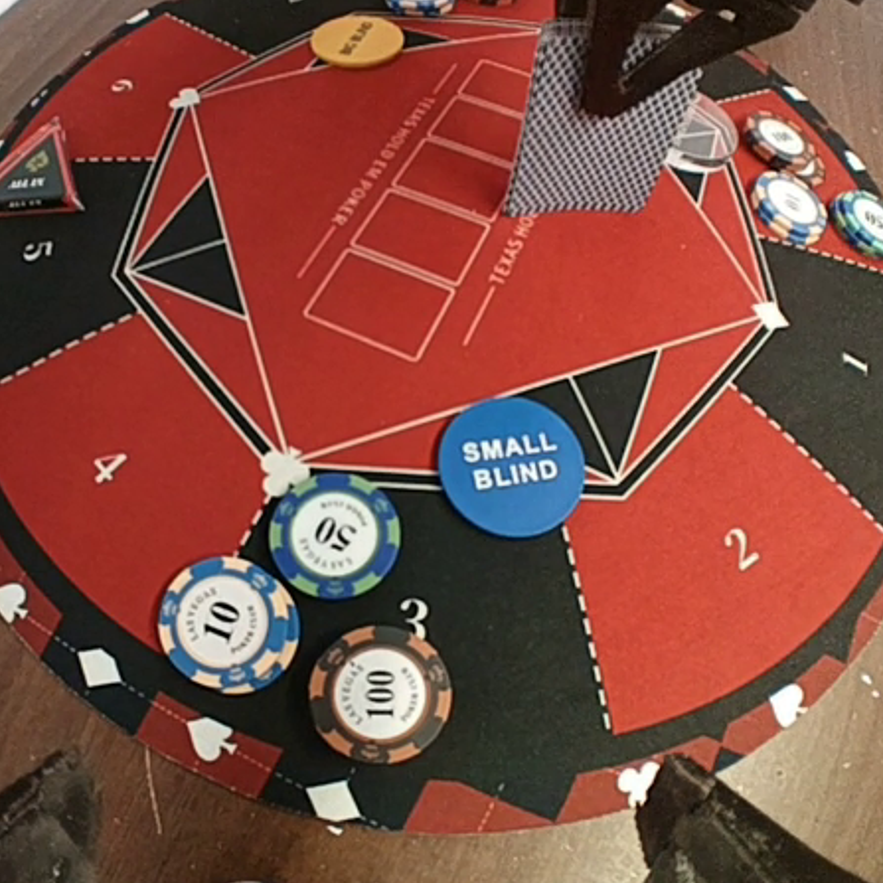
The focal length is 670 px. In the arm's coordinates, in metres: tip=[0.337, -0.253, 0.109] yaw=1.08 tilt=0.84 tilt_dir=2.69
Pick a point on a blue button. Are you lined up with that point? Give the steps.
Blue button: pixel (512, 459)
Spot straight below the gripper: (382, 771)
Error right in the picture ≈ 0.043 m
Error up in the picture ≈ 0.096 m
Picture right, in the arm's axes = (cos(yaw), sin(yaw)) = (cos(1.08), sin(1.08)) = (0.471, 0.882)
Picture up, in the arm's axes = (-sin(yaw), cos(yaw)) = (-0.882, 0.471)
Move = error right * picture right + error up * picture up = 0.043 * (0.471, 0.882) + 0.096 * (-0.882, 0.471) = (-0.064, 0.083) m
Goal = tip + move = (0.337, -0.253) + (-0.064, 0.083) = (0.273, -0.170) m
Length of the move = sqrt((-0.064)^2 + 0.083^2) = 0.105 m
Lined up (within 0.02 m)? 0.105 >= 0.02, so no
